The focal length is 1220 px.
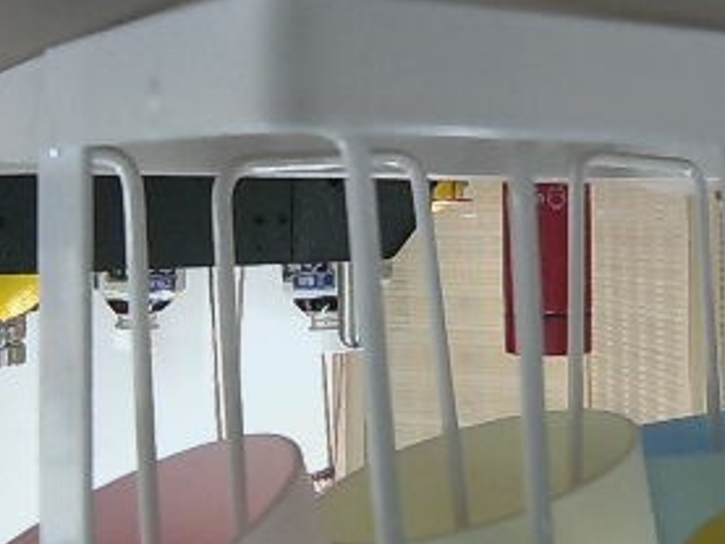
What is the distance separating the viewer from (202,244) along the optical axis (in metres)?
0.639

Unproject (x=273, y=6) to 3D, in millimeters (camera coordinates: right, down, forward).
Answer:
(-8, -25, 115)

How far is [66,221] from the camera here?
16.6cm

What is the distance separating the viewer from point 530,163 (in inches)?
6.37

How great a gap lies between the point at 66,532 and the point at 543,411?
0.065 meters

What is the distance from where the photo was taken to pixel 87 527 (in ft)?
0.537

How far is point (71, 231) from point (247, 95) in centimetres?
5.7

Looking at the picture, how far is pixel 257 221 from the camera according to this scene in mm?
656

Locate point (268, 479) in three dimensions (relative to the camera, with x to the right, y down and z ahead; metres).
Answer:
(-0.017, 0.038, 0.229)

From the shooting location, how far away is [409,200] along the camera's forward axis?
0.717 metres

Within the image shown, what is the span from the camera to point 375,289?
15.1cm

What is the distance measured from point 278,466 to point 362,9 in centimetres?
13.1

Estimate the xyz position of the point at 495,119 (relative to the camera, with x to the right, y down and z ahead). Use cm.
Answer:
(1.4, -1.6, 12.7)

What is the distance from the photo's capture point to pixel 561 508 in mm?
233

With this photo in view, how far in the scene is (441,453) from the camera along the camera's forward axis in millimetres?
288
